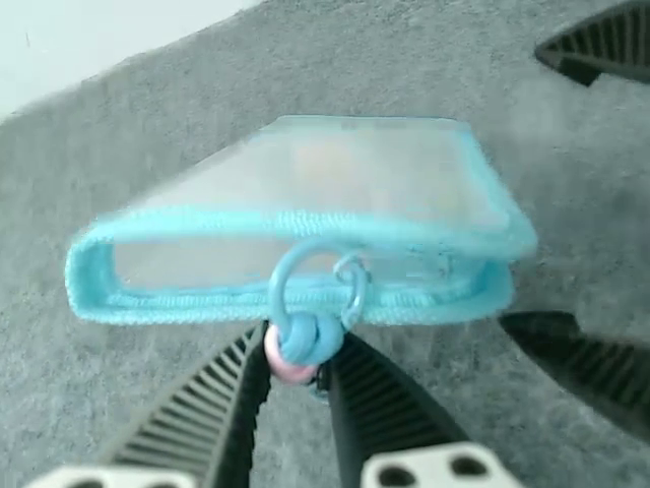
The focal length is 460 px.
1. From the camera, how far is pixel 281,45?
392 mm.
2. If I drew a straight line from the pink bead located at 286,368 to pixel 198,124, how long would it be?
299 mm.
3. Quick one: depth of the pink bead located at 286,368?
111 mm.
